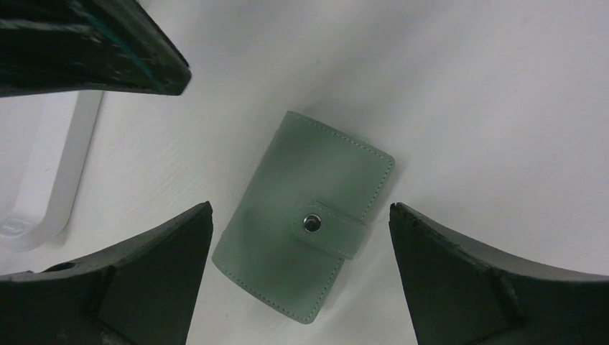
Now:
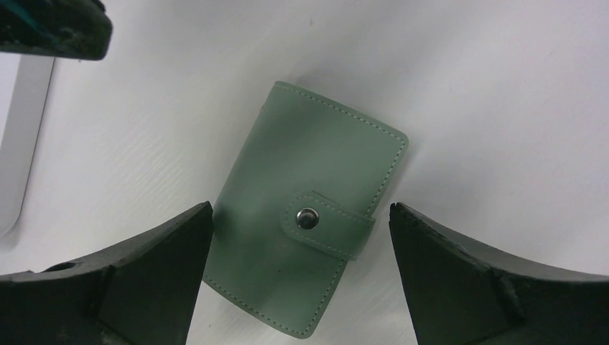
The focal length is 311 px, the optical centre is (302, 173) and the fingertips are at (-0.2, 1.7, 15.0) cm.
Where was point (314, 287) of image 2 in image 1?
[316, 281]
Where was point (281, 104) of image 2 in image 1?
[292, 129]
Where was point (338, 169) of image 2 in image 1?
[335, 184]
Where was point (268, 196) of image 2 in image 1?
[278, 205]
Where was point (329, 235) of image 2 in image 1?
[330, 237]
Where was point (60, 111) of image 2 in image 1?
[106, 133]
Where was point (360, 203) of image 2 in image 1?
[356, 212]
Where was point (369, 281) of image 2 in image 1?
[366, 277]
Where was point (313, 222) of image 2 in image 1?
[316, 226]
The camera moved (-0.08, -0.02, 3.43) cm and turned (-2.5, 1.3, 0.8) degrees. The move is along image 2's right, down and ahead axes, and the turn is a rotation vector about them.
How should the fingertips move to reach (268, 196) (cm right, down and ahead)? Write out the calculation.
Same point in image 1: (278, 205)
Lens distortion: small
Without the rotation = (278, 205) rotated by (2.5, -1.3, -0.8) degrees = (271, 192)
Parallax in y = 192 − 196 = -4 px, too small to triangulate
Depth ≈ 13.8 cm
Right of the camera = (x − centre x) × depth / focal length = (268 − 302) × 13.8 / 311 = -1.5 cm
Down from the camera = (y − centre y) × depth / focal length = (196 − 173) × 13.8 / 311 = 1.0 cm
Offset = (right, down, depth) − fingertips = (-1.5, 1.0, 13.8) − (-0.2, 1.7, 15.0) = (-1.3, -0.7, -1.2) cm
Would the fingertips close on that exact spot? maybe
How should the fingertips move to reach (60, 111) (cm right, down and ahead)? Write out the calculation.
Same point in image 1: (106, 133)
Lens distortion: small
Without the rotation = (106, 133) rotated by (2.5, -1.3, -0.8) degrees = (94, 121)
Parallax in x = 94 − 60 = 34 px
Pixels from centre = 94 − 302 = -208 px
Depth = (focal length × move right − pixels from centre × move ahead) / parallax = (311 × (-0.08) − (-208) × 3.43) / 34 = (-24.88 − (-713.44)) / 34 = 688.56 / 34 = 20.3 cm
Right of the camera ≈ -16.0 cm
Down from the camera ≈ -4.1 cm
Offset = (right, down, depth) − fingertips = (-16.0, -4.1, 20.3) − (-0.2, 1.7, 15.0) = (-15.8, -5.8, 5.3) cm
Would the fingertips close on that exact spot? no
